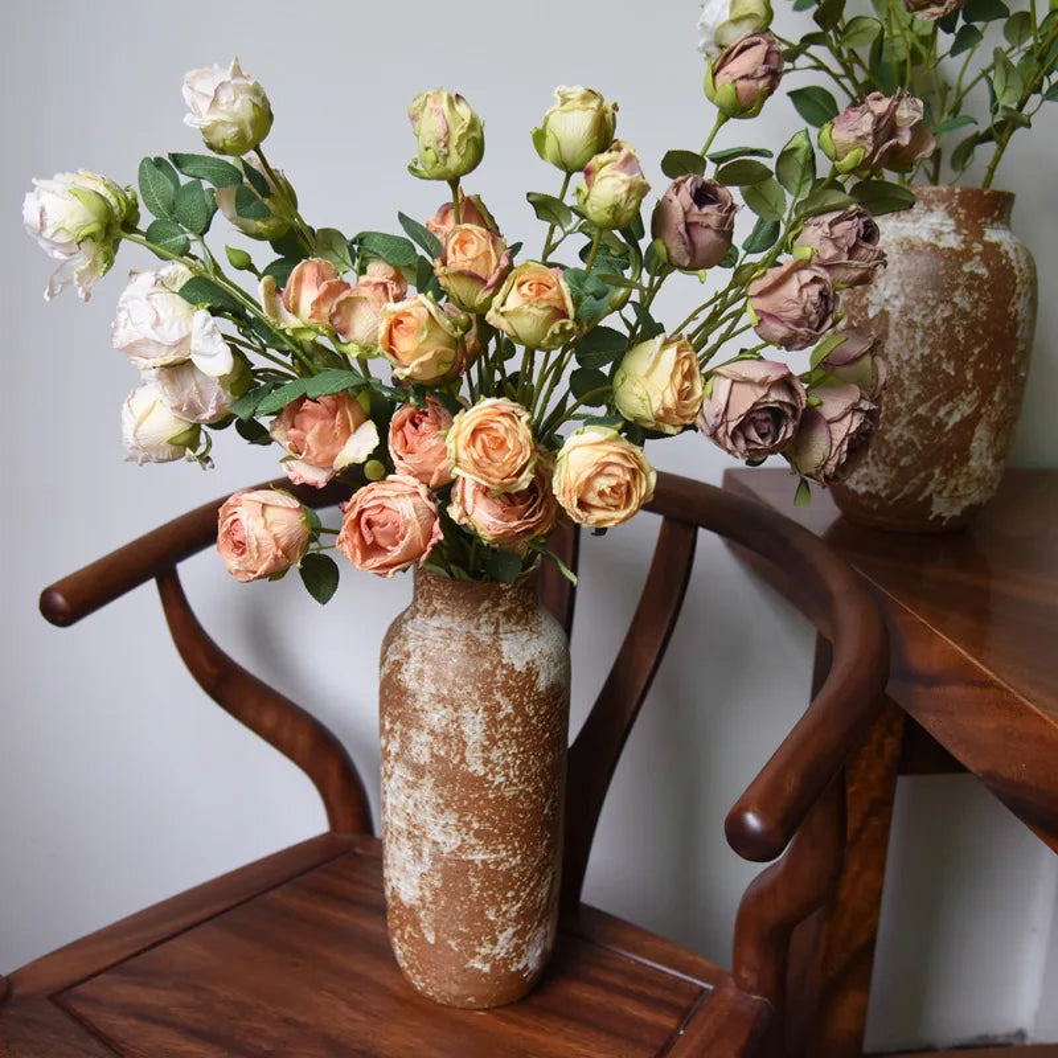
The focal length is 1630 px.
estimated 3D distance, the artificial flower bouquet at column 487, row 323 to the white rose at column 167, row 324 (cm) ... 22
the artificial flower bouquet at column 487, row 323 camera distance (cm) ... 115
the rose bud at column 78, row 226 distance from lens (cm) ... 109
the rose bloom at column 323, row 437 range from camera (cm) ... 112
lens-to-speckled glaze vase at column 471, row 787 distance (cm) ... 125
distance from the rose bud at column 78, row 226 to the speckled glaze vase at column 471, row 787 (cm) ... 50
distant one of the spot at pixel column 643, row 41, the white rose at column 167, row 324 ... spot at pixel column 643, row 41
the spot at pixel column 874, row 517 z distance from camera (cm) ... 157
